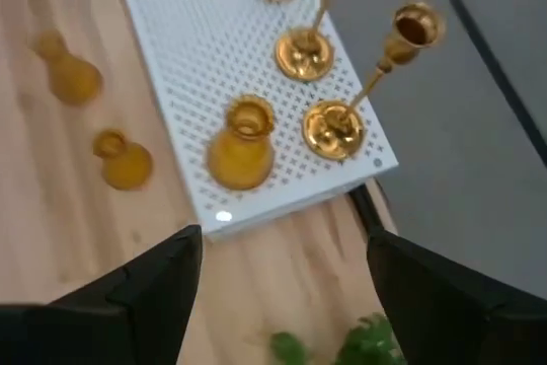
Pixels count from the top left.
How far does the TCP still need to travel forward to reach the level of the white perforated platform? 0.297 m
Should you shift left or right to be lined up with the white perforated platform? left
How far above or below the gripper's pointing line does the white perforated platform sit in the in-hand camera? 0.079 m up
